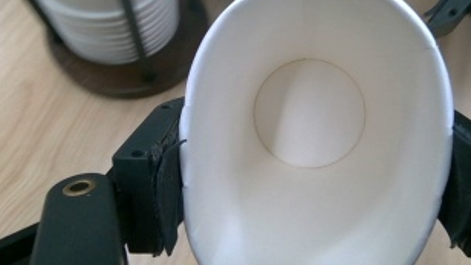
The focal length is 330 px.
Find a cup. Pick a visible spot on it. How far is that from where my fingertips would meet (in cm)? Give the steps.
Where the fingertips would meet: pixel (296, 133), depth ≈ 11.2 cm
Cup: pixel (317, 115), depth ≈ 12.6 cm
Forward = object depth - fingertip depth = 12.6 - 11.2 = 1.4 cm
Right of the fingertips ≈ 0.9 cm
Down from the fingertips ≈ -0.6 cm
Total distance = √(forward² + right² + down²) = √(1.4² + 0.9² + (-0.6)²) = 1.8 cm
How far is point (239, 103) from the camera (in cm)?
10.9
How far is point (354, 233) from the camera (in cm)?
8.9
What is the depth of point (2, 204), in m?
0.18
